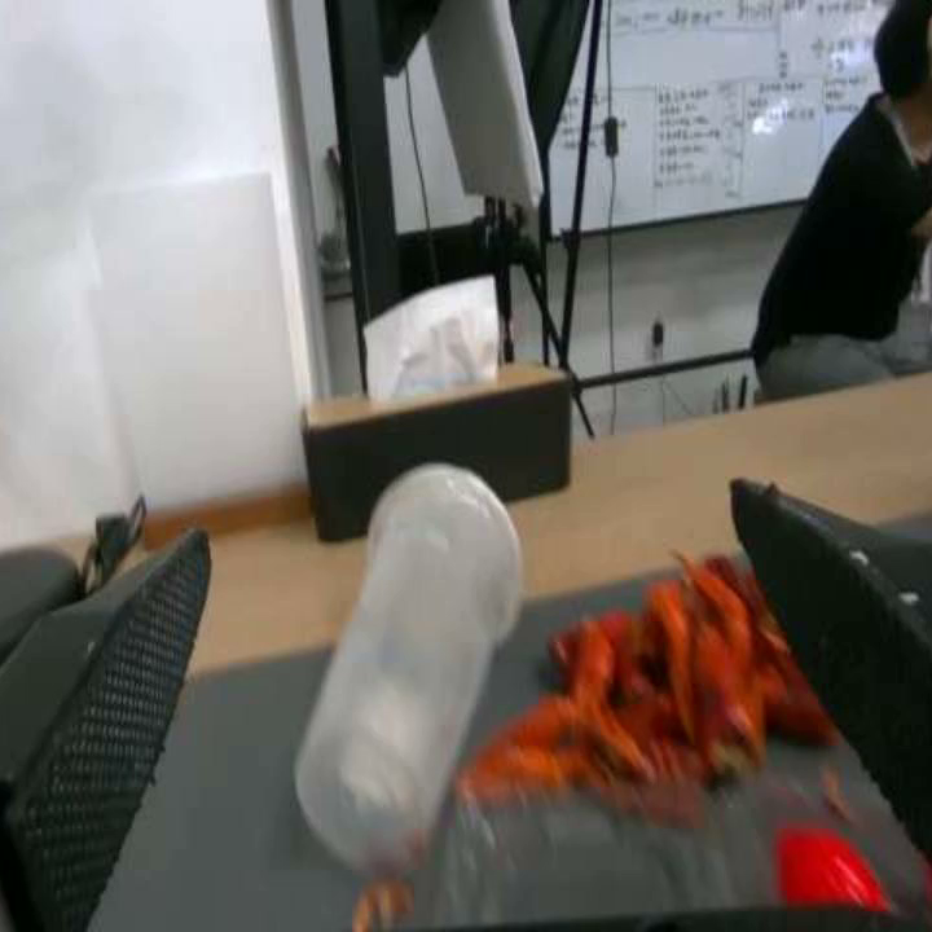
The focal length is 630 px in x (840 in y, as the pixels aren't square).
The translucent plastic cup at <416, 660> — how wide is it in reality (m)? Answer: 0.075 meters
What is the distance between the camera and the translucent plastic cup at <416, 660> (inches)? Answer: 11.2 inches
